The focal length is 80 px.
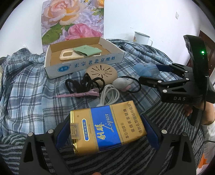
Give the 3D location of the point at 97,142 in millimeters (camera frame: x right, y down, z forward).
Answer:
(-11, 54, 74)

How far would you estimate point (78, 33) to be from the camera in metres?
0.29

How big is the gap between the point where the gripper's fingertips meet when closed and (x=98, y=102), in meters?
0.03

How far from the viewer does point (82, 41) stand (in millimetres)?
303

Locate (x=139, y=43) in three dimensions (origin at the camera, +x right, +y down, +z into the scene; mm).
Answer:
(191, -288, 413)

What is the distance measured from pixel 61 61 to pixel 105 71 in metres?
0.16

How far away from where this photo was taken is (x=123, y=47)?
327 mm

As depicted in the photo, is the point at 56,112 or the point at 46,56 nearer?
the point at 56,112

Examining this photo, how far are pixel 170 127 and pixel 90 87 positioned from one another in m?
0.17

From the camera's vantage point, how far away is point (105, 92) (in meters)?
0.15

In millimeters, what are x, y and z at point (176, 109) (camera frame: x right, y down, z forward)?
(167, 46, 143)

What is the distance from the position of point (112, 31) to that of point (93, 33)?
0.552 ft

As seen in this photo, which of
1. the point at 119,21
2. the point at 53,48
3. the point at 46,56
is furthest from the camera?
the point at 119,21

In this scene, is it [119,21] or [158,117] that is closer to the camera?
[158,117]

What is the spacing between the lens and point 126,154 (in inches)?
3.39

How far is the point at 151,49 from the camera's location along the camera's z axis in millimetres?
396

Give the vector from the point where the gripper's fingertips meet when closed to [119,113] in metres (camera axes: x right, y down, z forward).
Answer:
(0.016, -0.007, -0.033)

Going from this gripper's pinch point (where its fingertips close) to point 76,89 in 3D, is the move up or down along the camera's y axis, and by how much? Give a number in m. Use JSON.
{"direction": "up", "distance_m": 0.037}

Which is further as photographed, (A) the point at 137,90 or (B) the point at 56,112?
(A) the point at 137,90

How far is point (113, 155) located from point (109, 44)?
1.126ft

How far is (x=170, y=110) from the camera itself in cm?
14.7

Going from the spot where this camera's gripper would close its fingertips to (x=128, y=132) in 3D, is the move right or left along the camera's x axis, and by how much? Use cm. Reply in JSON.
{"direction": "right", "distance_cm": 2.4}

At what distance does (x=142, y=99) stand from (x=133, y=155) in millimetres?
124

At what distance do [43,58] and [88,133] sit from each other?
0.981 feet

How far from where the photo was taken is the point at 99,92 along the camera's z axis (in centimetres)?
15.4

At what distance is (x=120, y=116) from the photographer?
0.313 ft

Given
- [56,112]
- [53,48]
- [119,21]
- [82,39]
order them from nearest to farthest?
[56,112]
[53,48]
[82,39]
[119,21]
